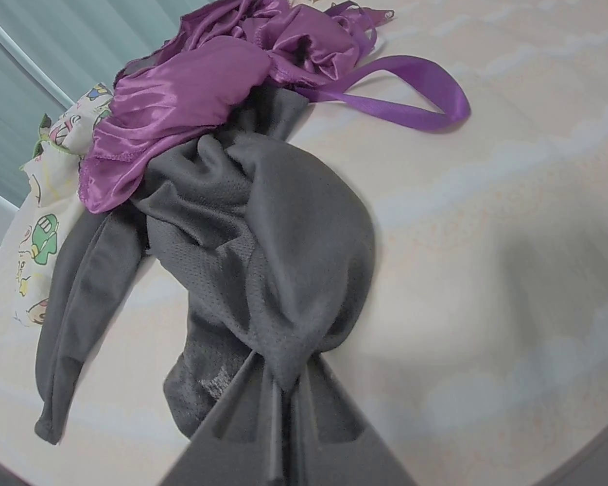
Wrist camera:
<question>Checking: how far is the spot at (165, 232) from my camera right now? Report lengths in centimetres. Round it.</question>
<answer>12 cm.</answer>
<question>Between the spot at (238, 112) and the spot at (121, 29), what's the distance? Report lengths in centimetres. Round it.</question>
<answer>146 cm.</answer>
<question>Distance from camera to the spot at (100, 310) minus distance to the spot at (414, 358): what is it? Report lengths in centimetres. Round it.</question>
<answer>6 cm.</answer>
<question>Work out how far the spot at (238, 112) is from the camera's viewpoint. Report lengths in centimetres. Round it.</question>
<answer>15 cm.</answer>
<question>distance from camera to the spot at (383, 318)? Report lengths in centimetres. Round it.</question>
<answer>9 cm.</answer>
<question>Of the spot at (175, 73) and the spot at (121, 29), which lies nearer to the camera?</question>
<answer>The spot at (175, 73).</answer>
